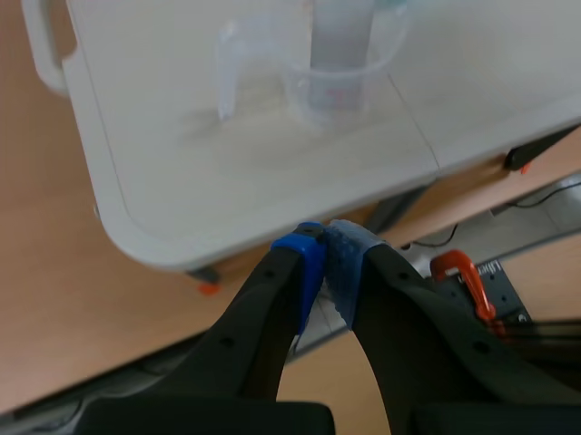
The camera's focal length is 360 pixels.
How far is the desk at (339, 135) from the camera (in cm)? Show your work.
Actual size ≈ 41.9 cm
Edge pixels: (81, 135), (544, 135)
Size in pixels = 544 - 81 = 463 px
Depth = focal length × actual size / size in pixels = 360 × 41.9 / 463 = 32.6 cm
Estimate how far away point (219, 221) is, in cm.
28.9
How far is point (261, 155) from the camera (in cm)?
30.6
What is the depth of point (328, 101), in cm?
28.1
